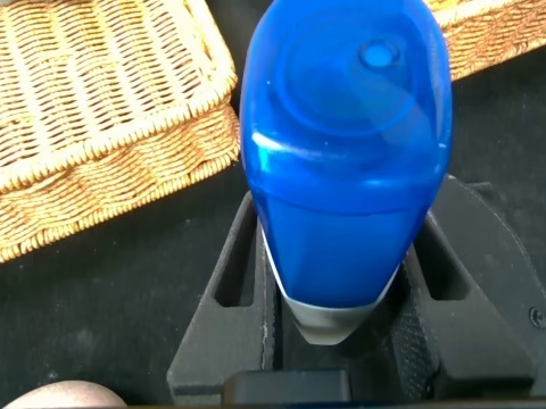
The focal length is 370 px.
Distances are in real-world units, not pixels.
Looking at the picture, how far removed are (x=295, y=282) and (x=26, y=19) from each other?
0.298 m

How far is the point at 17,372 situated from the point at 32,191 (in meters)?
0.094

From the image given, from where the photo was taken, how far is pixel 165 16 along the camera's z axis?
0.882 ft

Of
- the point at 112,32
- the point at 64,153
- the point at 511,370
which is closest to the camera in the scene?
the point at 511,370

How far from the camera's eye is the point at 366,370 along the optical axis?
18.6 centimetres

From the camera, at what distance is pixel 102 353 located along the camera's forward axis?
0.630 ft

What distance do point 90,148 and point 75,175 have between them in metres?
0.023

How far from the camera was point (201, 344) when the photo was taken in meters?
0.075

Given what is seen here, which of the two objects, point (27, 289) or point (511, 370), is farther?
point (27, 289)

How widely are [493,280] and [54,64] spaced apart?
30.6 cm

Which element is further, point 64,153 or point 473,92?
point 473,92

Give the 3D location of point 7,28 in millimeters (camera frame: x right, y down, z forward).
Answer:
(-184, -123, 265)

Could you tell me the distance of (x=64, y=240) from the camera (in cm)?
21.8

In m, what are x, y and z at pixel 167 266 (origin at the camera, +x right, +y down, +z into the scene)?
(-0.058, 0.035, 0.210)

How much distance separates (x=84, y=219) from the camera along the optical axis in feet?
0.700

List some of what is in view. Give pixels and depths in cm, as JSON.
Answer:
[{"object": "blue cap", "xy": [340, 148], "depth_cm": 5.3}]

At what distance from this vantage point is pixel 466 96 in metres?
0.264

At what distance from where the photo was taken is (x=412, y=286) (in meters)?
0.082
